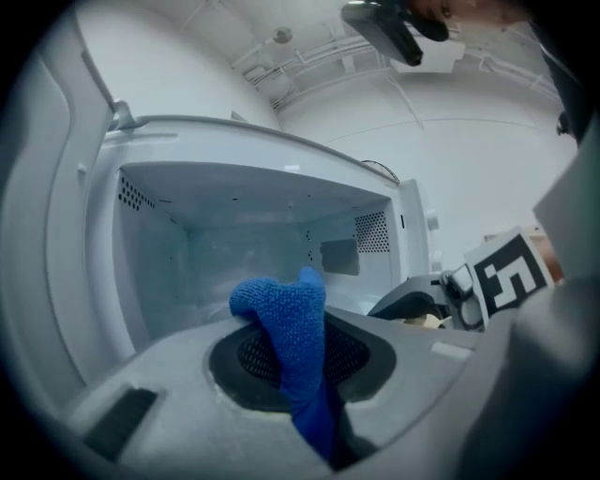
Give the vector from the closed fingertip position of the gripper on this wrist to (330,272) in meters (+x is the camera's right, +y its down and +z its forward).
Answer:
(0.063, 0.030, 0.213)

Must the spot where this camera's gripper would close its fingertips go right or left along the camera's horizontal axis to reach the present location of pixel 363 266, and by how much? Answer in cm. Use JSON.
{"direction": "right", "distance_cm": 11.0}

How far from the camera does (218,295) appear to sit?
0.285m

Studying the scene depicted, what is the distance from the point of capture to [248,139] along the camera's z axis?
0.270 feet

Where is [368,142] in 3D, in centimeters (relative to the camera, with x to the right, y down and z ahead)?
(81.1, -112.1, 138.6)

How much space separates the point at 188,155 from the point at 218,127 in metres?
0.028

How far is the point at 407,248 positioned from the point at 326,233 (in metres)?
0.173

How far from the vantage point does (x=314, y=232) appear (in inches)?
14.41

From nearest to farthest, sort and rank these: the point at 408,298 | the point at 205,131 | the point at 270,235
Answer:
1. the point at 205,131
2. the point at 408,298
3. the point at 270,235

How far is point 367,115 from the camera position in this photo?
53.16 inches

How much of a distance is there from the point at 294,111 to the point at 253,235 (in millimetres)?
2386

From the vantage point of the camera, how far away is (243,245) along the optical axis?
12.94 inches

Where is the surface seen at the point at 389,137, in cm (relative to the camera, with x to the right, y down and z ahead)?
(103.8, -115.9, 127.7)

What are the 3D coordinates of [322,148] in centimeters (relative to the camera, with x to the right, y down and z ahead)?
(2.1, -8.3, 11.9)

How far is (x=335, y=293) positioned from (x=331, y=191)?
0.236 m

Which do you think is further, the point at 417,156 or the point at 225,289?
the point at 417,156

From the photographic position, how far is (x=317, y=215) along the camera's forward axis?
30.8 cm

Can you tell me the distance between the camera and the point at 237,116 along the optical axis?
1.095m

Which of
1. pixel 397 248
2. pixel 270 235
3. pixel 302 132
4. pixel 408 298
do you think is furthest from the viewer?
pixel 302 132

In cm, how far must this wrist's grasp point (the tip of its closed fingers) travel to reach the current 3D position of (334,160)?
13.2

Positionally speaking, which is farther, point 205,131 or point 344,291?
point 344,291

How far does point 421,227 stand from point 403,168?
5.202 feet

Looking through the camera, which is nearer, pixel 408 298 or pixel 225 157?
pixel 225 157

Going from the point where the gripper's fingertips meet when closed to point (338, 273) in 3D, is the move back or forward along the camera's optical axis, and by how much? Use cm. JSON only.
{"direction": "forward", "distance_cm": 19.1}

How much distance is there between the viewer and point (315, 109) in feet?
5.301

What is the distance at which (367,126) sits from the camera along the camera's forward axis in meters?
1.371

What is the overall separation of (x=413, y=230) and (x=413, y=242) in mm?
21
